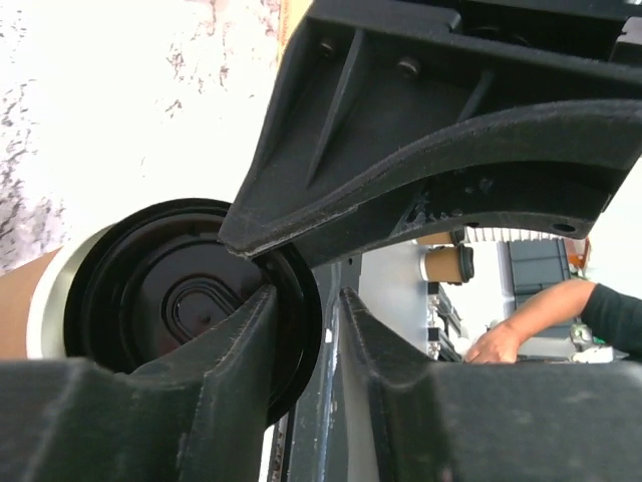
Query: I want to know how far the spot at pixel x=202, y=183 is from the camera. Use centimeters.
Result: 30.8 cm.
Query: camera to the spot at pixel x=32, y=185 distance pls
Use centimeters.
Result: 19.8 cm.
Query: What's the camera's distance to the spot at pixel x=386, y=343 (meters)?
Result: 0.090 m.
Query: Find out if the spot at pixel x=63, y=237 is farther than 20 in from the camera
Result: Nope.
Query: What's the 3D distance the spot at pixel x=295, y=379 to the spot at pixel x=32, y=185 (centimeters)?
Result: 16.9 cm.
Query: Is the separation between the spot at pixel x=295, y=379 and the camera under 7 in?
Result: Yep.
